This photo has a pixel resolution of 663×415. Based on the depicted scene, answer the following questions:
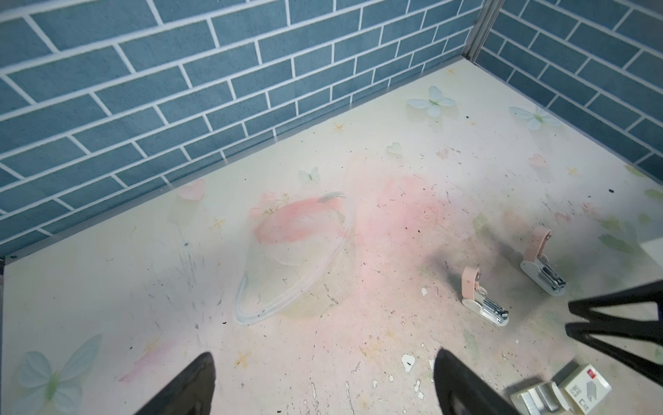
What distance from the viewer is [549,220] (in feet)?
1.384

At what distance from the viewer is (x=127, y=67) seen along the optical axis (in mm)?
326

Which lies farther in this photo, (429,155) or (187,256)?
(429,155)

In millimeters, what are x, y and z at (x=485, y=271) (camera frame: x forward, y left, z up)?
(380, -268, -69)

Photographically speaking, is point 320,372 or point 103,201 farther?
point 103,201

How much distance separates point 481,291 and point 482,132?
14.16 inches

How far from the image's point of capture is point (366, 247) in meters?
0.401

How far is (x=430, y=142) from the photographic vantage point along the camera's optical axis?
0.511 meters

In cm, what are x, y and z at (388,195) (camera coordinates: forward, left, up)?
(44.9, -12.9, 5.6)

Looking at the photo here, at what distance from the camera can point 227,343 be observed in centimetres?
33.5

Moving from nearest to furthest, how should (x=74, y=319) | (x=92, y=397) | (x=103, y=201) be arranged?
(x=92, y=397) → (x=74, y=319) → (x=103, y=201)

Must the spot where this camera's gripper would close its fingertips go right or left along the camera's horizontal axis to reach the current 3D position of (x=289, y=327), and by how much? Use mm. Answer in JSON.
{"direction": "left", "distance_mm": 47}

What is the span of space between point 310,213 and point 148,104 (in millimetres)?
307

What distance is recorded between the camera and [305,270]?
38.3 centimetres

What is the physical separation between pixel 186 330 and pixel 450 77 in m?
0.796

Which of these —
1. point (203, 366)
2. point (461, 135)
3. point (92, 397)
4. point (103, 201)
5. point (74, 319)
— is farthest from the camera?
point (461, 135)

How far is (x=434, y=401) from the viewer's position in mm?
303

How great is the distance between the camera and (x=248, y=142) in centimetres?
52.3

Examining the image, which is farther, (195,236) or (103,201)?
(103,201)

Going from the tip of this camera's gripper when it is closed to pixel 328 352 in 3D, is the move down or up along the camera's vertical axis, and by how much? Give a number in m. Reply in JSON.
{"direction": "down", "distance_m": 0.115}

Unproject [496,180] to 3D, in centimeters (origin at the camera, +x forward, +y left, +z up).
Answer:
(46.4, -35.0, 8.7)

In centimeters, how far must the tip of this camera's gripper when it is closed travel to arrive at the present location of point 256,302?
29.1

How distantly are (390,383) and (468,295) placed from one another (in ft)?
0.527

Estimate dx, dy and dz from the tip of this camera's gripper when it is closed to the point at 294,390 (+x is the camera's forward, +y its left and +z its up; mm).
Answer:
(215, 36, -152)

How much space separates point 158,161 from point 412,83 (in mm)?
617

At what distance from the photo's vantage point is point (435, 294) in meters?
0.364

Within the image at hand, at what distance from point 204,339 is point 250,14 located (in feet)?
1.510
